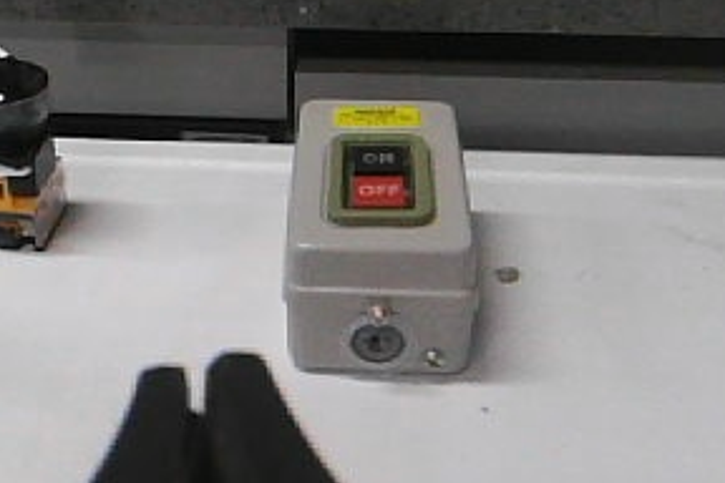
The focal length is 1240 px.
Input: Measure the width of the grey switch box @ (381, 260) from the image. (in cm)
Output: 5.5
